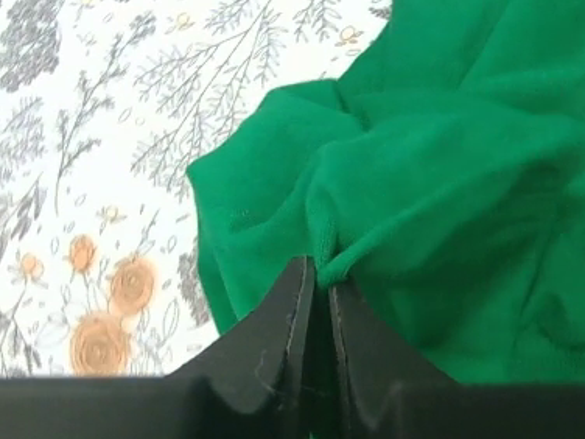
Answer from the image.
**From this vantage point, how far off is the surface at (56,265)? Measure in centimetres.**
36.1

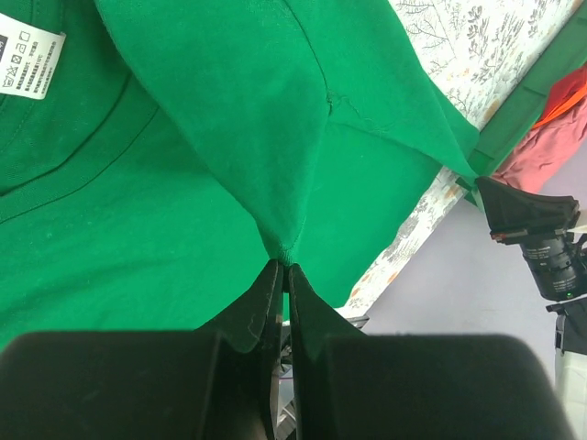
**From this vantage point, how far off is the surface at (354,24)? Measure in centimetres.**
25.6

